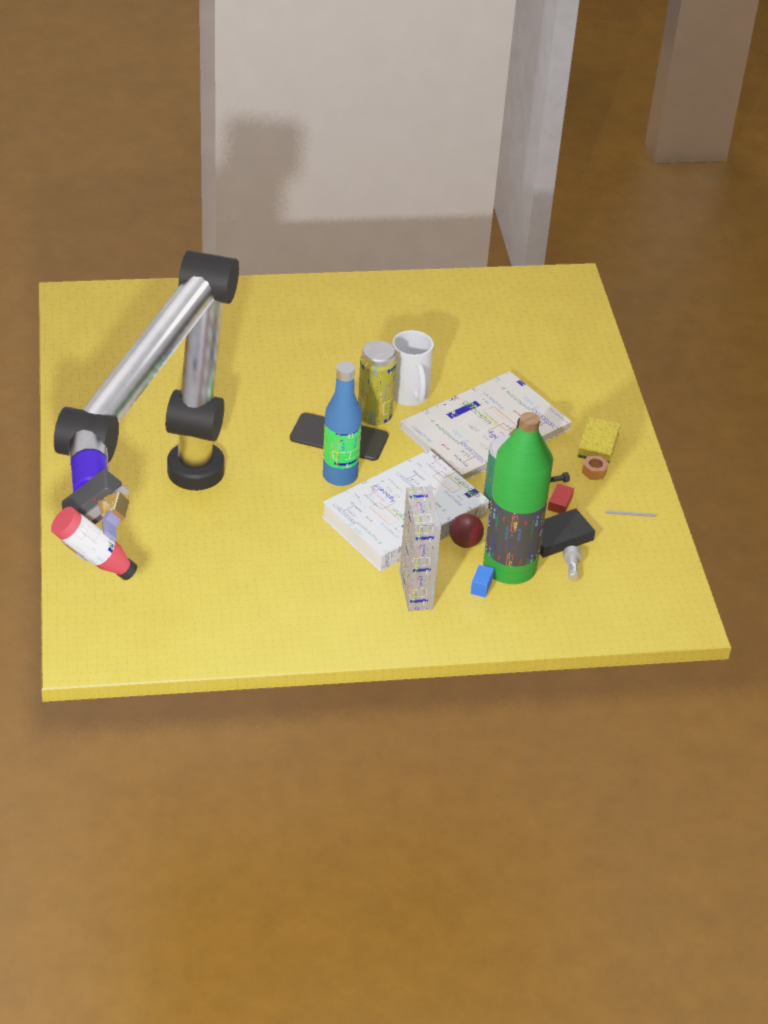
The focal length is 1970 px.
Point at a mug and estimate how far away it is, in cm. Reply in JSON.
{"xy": [412, 367], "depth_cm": 340.2}
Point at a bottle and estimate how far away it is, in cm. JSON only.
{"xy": [518, 503], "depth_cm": 302.8}
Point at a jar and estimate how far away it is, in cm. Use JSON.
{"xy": [377, 382], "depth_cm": 334.3}
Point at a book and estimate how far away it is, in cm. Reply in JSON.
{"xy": [383, 506], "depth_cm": 321.4}
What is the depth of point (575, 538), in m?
3.203
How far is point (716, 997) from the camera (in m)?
3.601
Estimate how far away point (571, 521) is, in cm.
322.9
